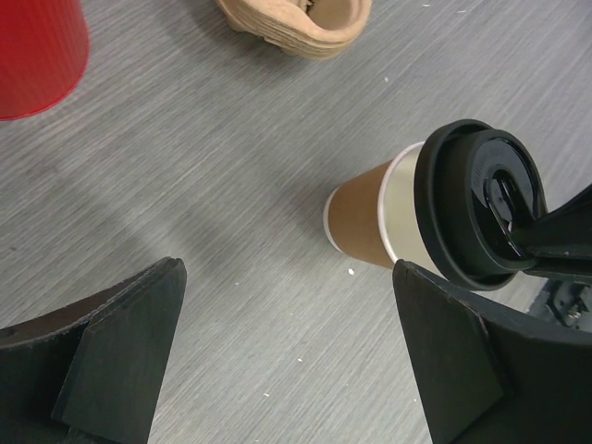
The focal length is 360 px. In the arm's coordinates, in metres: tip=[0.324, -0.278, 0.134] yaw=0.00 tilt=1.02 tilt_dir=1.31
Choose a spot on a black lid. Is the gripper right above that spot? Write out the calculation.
Black lid: pixel (477, 185)
Going straight down, the gripper lands at: (223, 263)
Error right in the image ≈ 0.084 m
Error up in the image ≈ 0.038 m
Image right, in the arm's axes = (cos(yaw), sin(yaw)) = (cos(0.00), sin(0.00)) = (1.000, 0.000)
Image up, in the arm's axes = (-sin(yaw), cos(yaw)) = (0.000, 1.000)
Move = error right × image right + error up × image up = 0.084 × (1.000, 0.000) + 0.038 × (0.000, 1.000) = (0.084, 0.038) m
Goal = tip + move = (0.324, -0.278) + (0.084, 0.038) = (0.408, -0.240) m
Distance to move = √(0.084² + 0.038²) = 0.092 m
Lined up (within 0.02 m)? 0.092 ≥ 0.02, so no
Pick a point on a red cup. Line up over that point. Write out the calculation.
Red cup: pixel (43, 32)
Going straight down, the gripper lands at: (223, 263)
Error right in the image ≈ -0.099 m
Error up in the image ≈ 0.103 m
Image right, in the arm's axes = (cos(yaw), sin(yaw)) = (cos(0.00), sin(0.00)) = (1.000, 0.000)
Image up, in the arm's axes = (-sin(yaw), cos(yaw)) = (0.000, 1.000)
Move = error right × image right + error up × image up = -0.099 × (1.000, 0.000) + 0.103 × (0.000, 1.000) = (-0.099, 0.103) m
Goal = tip + move = (0.324, -0.278) + (-0.099, 0.103) = (0.225, -0.175) m
Distance to move = √((-0.099)² + 0.103²) = 0.143 m
Lined up to begin with (within 0.02 m)? 0.143 ≥ 0.02, so no
